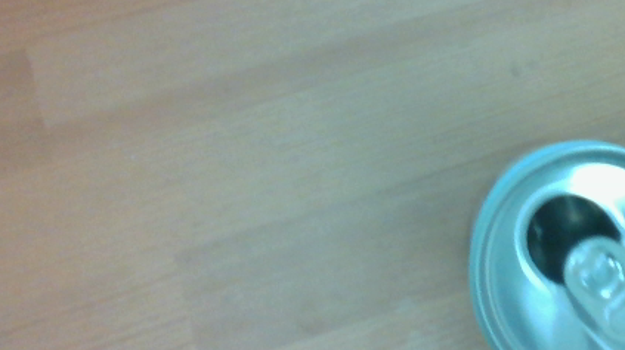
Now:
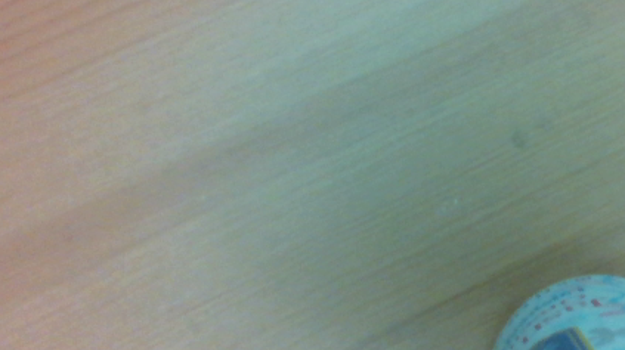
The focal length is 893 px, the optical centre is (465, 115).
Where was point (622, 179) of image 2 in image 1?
[578, 106]
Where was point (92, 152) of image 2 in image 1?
[247, 40]
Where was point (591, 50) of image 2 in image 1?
[570, 22]
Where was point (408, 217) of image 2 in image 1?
[438, 110]
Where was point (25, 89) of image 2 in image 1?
out of view
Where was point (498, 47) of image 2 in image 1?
[510, 12]
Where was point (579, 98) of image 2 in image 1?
[558, 51]
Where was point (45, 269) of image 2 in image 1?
[207, 108]
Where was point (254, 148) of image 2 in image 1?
[347, 52]
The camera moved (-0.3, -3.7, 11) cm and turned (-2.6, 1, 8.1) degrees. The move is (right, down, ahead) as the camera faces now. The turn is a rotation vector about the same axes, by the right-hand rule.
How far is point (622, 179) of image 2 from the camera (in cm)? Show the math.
Same point in image 1: (578, 106)
Lens distortion: small
Corrected for the turn = (578, 106) rotated by (2.6, -1, -8.1) degrees = (557, 51)
Parallax in y = 51 - 179 = -128 px
Pixels from centre = 51 - 115 = -64 px
Depth = (focal length · move down - pixels from centre · move ahead) / parallax = (893 · (-3.7) - (-64) · 11) / (-128) = (-3304.1 - (-704)) / (-128) = -2600.1 / (-128) = 20.3 cm
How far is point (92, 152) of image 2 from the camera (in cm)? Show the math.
Same point in image 1: (247, 40)
Lens distortion: small
Corrected for the turn = (247, 40) rotated by (2.6, -1, -8.1) degrees = (218, 32)
Parallax in x = 218 - 92 = 126 px
Pixels from centre = 218 - 465 = -247 px
Depth = (focal length · move right - pixels from centre · move ahead) / parallax = (893 · (-0.3) - (-247) · 11) / 126 = (-267.9 - (-2717)) / 126 = 2449.1 / 126 = 19.4 cm
